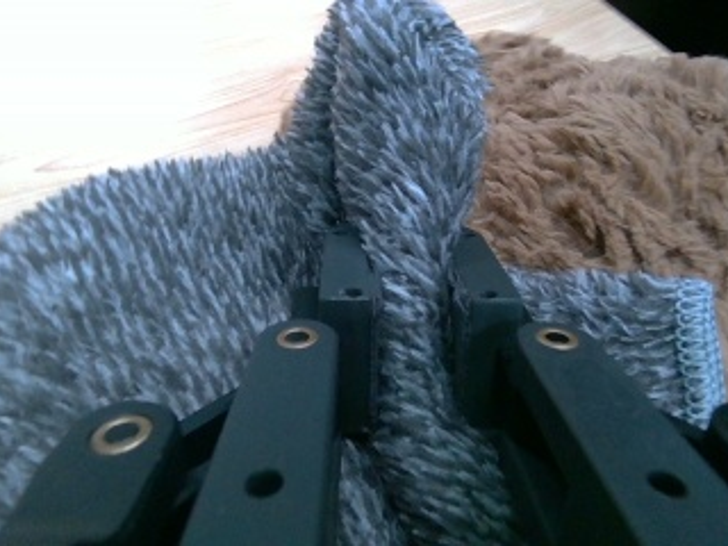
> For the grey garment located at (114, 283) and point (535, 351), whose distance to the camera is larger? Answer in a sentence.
I'd go with the grey garment located at (114, 283).
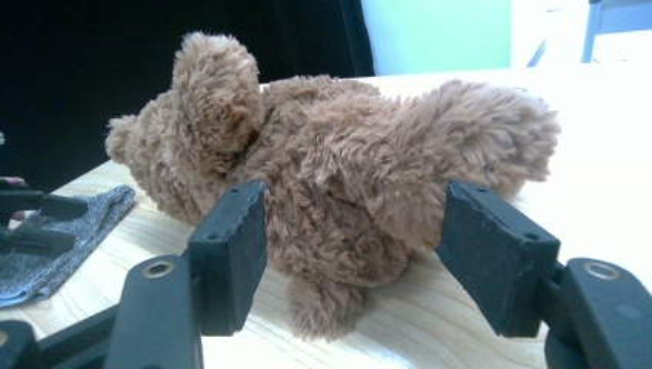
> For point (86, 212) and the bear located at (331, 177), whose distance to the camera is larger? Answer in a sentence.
I'd go with point (86, 212).
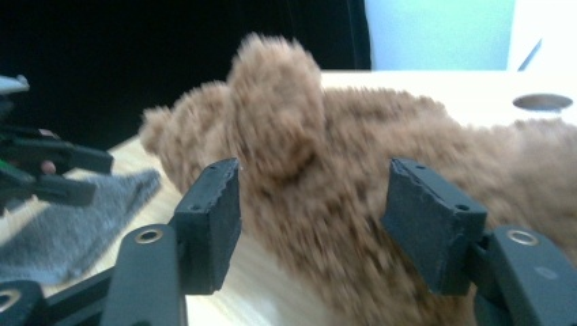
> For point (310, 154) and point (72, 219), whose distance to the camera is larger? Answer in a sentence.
I'd go with point (72, 219).
